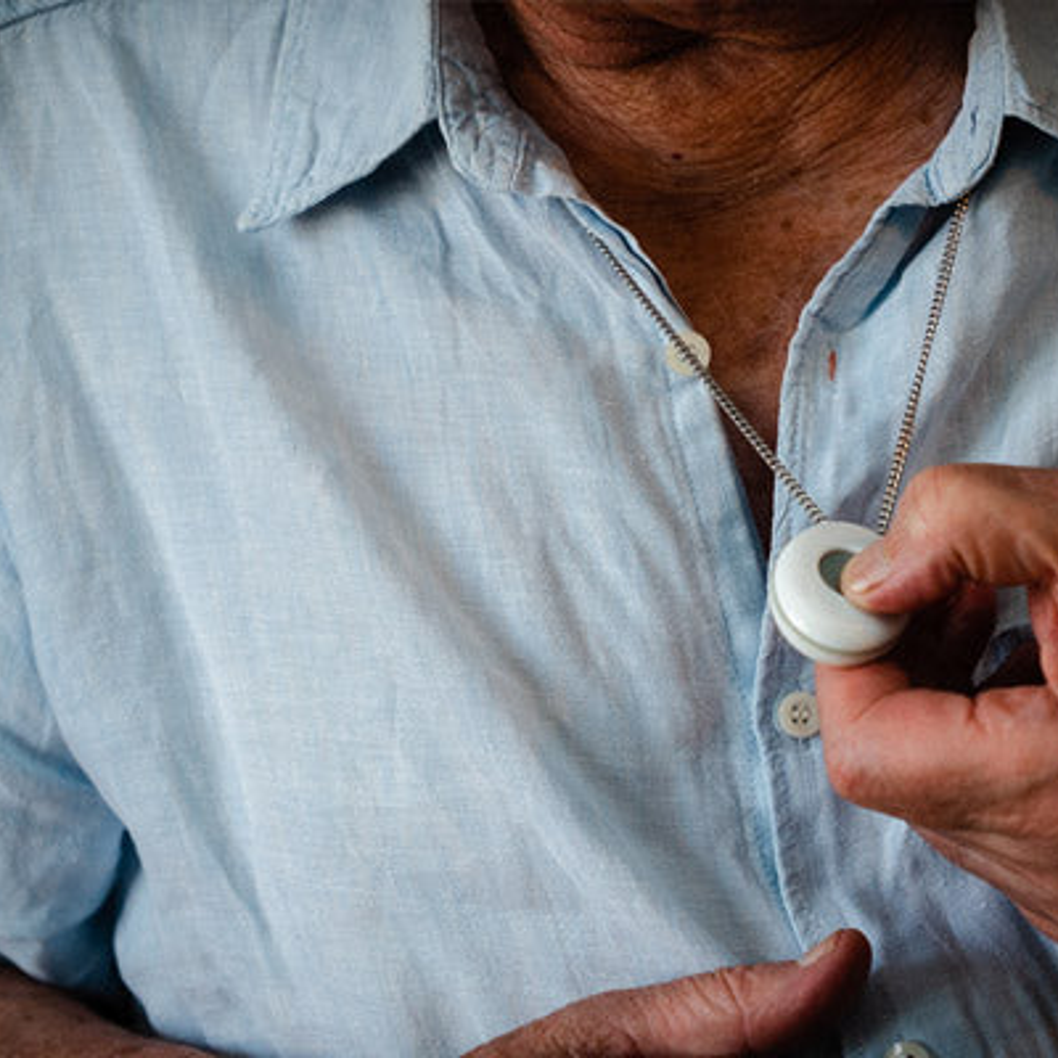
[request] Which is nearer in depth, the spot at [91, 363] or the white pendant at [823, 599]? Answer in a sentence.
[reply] Of the spot at [91, 363] and the white pendant at [823, 599], the shallower in depth is the white pendant at [823, 599].
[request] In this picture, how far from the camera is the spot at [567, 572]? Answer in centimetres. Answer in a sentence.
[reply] Seen from the camera, the spot at [567, 572] lies at a depth of 52.0 centimetres.
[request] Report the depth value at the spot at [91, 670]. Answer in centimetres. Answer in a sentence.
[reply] The spot at [91, 670] appears at a camera distance of 53.0 centimetres.
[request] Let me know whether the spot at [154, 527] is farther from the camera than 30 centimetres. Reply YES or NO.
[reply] YES
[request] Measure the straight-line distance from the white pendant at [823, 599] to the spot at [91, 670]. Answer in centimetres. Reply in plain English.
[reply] Straight-line distance, the white pendant at [823, 599] to the spot at [91, 670]: 21.1 centimetres.
